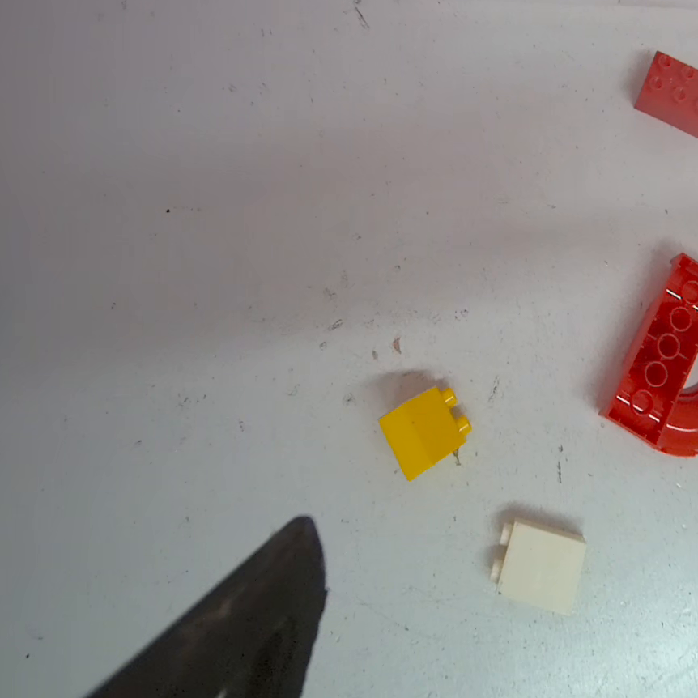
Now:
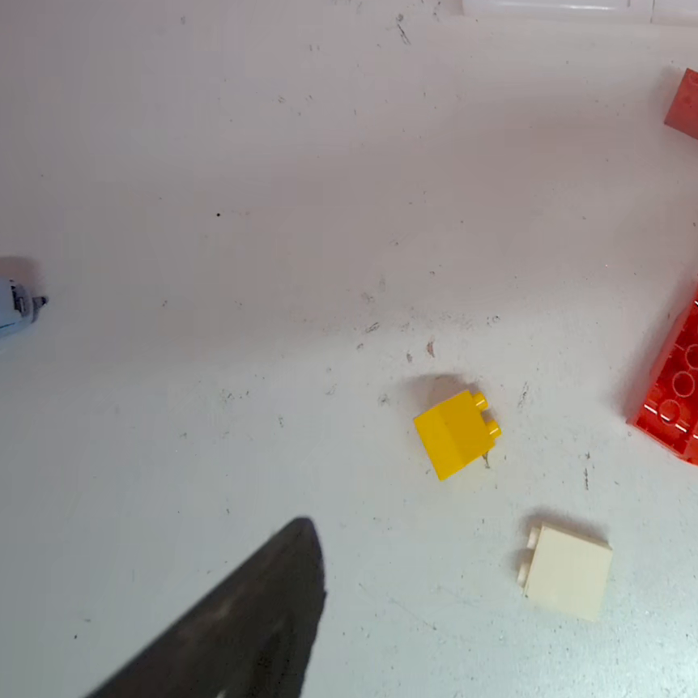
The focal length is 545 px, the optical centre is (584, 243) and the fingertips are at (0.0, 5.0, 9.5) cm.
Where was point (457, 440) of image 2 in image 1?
[425, 438]
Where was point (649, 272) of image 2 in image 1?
[620, 261]
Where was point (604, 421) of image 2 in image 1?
[577, 413]
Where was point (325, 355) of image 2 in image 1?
[286, 354]
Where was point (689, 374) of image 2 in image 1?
[662, 364]
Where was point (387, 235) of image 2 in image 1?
[348, 228]
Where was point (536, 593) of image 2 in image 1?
[510, 589]
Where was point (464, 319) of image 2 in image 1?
[431, 313]
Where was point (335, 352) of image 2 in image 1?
[297, 352]
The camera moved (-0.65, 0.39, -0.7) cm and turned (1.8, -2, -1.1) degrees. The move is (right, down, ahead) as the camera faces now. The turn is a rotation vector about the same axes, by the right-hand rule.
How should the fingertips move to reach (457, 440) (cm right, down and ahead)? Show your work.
Same point in image 1: (425, 438)
Lens distortion: small
Without the rotation = (425, 438) rotated by (-1.8, 2, 1.1) degrees = (440, 453)
Disparity in x = 440 - 457 = -17 px
Pixels from centre = 440 - 584 = -144 px
Depth = (focal length * move right - pixels from centre * move ahead) / disparity = (545 * (-0.65) - (-144) * (-0.7)) / (-17) = (-354.25 - 100.8) / (-17) = -455.05 / (-17) = 26.8 cm
Right of the camera: about -6.3 cm
Down from the camera: about 9.1 cm
Offset = (right, down, depth) - fingertips = (-6.3, 9.1, 26.8) - (0.0, 5.0, 9.5) = (-6.3, 4.1, 17.3) cm
Is that point where the fingertips would close? no
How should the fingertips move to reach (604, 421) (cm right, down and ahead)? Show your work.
Same point in image 1: (577, 413)
Lens distortion: small
Without the rotation = (577, 413) rotated by (-1.8, 2, 1.1) degrees = (593, 432)
Disparity in x = 593 - 604 = -11 px
Pixels from centre = 593 - 584 = 9 px
Depth = (focal length * move right - pixels from centre * move ahead) / disparity = (545 * (-0.65) - 9 * (-0.7)) / (-11) = (-354.25 - (-6.3)) / (-11) = -347.95 / (-11) = 31.6 cm
Right of the camera: about 1.1 cm
Down from the camera: about 9.7 cm
Offset = (right, down, depth) - fingertips = (1.1, 9.7, 31.6) - (0.0, 5.0, 9.5) = (1.1, 4.7, 22.1) cm
Is that point where the fingertips would close? no
